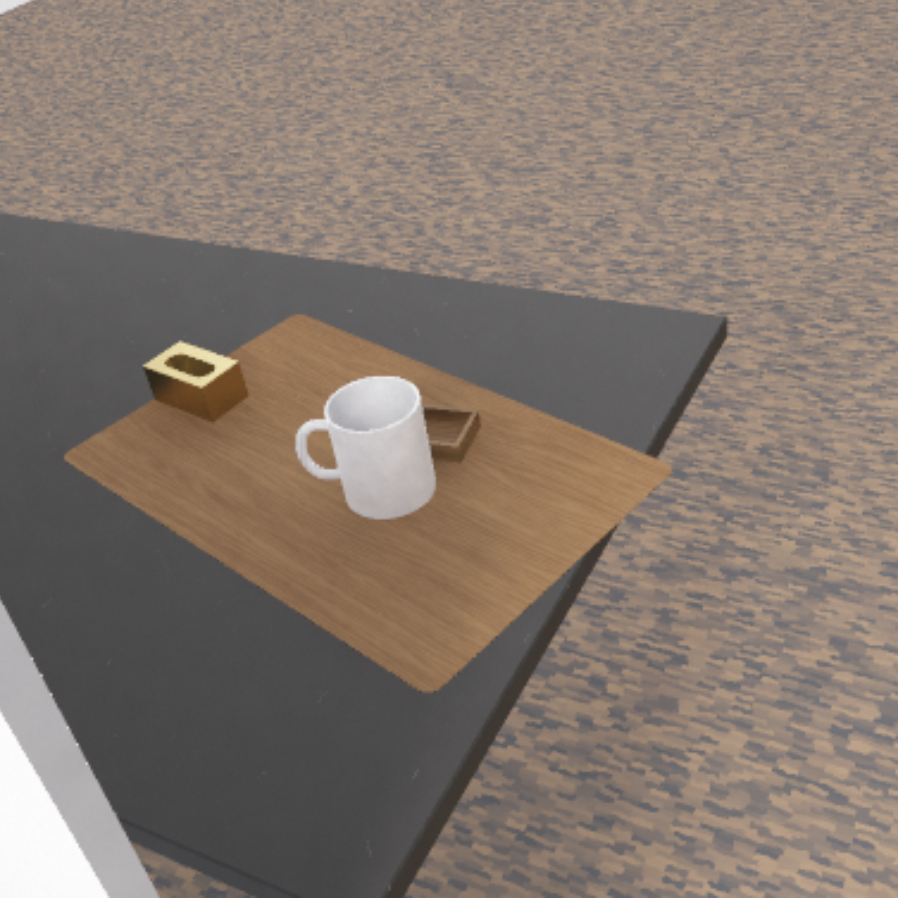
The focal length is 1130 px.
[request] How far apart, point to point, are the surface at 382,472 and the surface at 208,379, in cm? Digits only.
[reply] 29
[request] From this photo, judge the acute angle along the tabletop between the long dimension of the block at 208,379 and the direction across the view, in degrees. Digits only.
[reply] 37
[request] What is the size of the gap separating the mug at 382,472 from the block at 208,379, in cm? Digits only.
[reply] 19
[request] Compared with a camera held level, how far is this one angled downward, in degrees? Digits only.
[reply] 37
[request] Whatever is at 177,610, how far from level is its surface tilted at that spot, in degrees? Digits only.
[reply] 0
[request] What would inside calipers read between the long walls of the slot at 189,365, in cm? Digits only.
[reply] 3
